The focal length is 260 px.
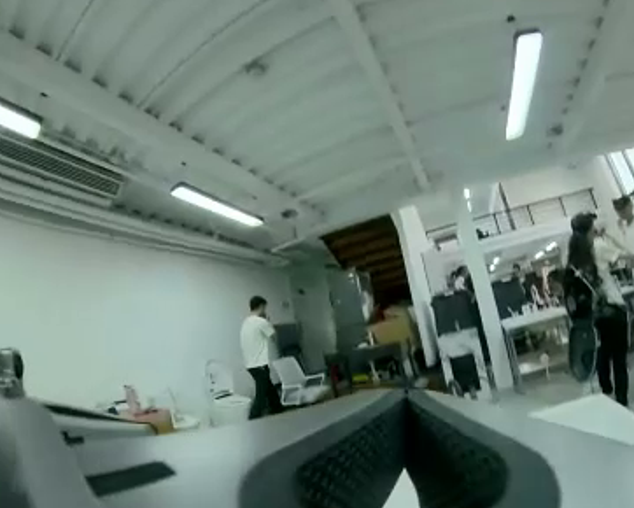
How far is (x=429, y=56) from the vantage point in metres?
1.595

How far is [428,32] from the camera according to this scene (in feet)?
4.601

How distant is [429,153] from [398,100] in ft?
2.883

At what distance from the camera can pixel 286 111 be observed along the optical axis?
7.110ft

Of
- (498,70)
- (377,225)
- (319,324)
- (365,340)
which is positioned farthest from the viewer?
(319,324)

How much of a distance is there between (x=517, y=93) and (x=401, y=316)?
2.833 meters

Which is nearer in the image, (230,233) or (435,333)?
(435,333)

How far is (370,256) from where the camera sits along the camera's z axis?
15.448 ft

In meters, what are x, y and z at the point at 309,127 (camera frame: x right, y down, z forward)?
(-0.116, -1.151, 2.366)

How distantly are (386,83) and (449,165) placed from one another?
6.018 feet

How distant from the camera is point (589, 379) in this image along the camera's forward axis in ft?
3.501

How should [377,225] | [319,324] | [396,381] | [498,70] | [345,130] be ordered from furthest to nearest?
[319,324] > [377,225] > [396,381] > [345,130] > [498,70]

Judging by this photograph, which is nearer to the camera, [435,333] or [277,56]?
[277,56]

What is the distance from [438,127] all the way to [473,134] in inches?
18.87

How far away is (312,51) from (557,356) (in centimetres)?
379.0

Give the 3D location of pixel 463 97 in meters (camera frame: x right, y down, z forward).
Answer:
(1.217, -1.462, 1.935)

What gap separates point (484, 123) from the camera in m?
2.238

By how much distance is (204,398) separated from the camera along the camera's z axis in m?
3.350

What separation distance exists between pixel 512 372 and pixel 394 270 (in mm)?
2708

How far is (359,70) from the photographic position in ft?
5.842

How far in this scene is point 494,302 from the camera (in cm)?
262.6

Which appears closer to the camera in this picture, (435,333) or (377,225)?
(435,333)

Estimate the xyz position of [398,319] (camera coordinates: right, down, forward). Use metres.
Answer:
(1.021, 0.862, 3.250)
